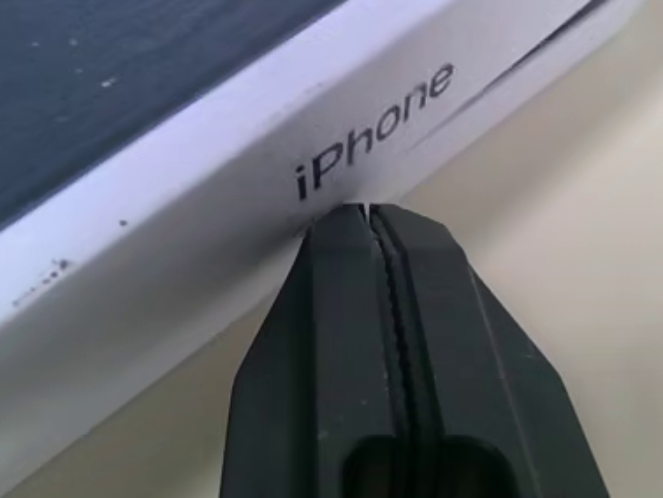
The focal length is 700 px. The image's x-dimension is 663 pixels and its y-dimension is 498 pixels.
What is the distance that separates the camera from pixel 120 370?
0.09 meters

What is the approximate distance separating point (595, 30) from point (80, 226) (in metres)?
0.11

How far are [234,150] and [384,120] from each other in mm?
28

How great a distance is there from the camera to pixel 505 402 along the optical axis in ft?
0.20

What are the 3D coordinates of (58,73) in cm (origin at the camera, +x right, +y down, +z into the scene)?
(-3.1, -2.0, 7.6)

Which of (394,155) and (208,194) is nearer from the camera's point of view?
(208,194)

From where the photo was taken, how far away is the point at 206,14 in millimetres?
81

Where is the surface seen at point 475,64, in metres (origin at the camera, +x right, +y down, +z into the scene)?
(0.022, -0.028, 0.104)

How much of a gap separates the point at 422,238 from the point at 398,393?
21 millimetres

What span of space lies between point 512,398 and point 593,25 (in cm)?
8.9

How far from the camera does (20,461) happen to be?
90mm

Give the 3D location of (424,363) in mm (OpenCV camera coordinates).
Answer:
(8, 10, 65)

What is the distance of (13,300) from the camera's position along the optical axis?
65mm

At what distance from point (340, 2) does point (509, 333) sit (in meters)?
0.04

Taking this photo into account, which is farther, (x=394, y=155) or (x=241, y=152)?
(x=394, y=155)

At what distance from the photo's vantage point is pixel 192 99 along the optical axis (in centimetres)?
7.5

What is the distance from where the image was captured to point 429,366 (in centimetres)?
6.4

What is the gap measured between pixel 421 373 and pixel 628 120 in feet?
0.33

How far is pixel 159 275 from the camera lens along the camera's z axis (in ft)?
0.27

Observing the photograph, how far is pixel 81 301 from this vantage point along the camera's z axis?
0.07 m
